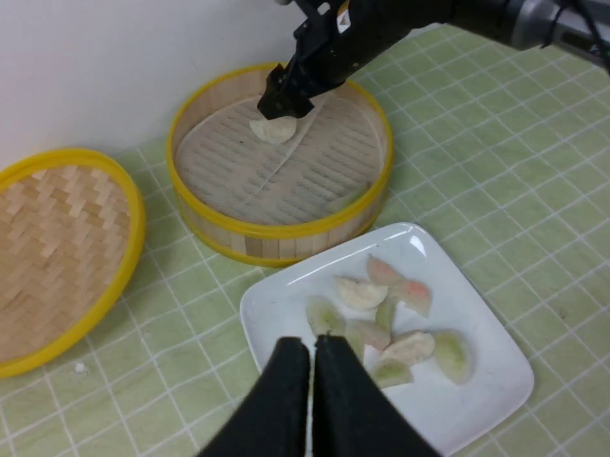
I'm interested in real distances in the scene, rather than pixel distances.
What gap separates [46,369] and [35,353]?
6.2 centimetres

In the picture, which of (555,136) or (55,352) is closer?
(55,352)

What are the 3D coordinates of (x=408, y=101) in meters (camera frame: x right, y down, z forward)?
(0.141, -0.174, 0.790)

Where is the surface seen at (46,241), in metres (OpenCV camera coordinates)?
(-0.281, 0.014, 0.623)

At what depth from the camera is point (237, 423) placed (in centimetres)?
8.2

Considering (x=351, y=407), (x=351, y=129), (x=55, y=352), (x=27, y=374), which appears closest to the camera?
(x=351, y=407)

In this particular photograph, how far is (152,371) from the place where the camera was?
1.847ft

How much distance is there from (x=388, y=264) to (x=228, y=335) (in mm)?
189

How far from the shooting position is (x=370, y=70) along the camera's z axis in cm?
82.4

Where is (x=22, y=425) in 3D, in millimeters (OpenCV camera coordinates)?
(-264, 184, 533)

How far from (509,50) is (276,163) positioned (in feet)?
1.36

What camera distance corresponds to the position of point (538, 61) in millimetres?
839

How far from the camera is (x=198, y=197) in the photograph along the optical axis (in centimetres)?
64.6

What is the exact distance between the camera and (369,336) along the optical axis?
0.57m

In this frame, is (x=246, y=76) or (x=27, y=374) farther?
(x=246, y=76)

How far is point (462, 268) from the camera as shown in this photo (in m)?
0.64

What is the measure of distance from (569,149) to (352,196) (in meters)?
0.30

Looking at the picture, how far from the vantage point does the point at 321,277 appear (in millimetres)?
619

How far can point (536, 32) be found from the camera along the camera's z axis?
1.444ft

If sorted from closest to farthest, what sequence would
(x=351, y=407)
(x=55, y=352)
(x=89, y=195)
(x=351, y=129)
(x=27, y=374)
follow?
1. (x=351, y=407)
2. (x=55, y=352)
3. (x=27, y=374)
4. (x=89, y=195)
5. (x=351, y=129)

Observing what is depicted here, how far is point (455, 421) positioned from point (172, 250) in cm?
34.6

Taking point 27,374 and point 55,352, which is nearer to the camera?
point 55,352

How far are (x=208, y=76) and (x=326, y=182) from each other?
0.670 feet
